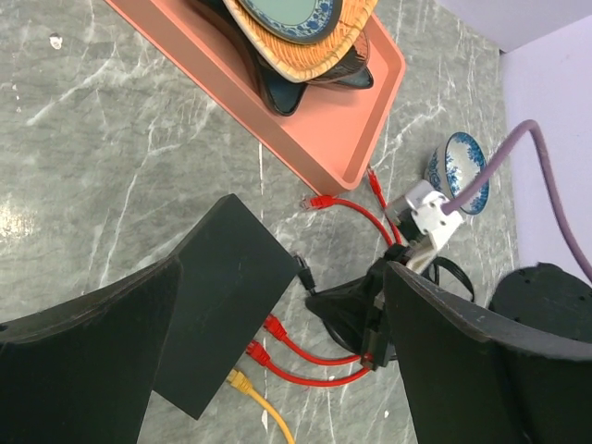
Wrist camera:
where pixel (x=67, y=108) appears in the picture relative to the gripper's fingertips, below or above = above
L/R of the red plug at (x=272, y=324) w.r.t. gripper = left
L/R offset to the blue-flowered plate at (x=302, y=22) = right by 0.4 inches
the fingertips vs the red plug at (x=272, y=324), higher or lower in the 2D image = higher
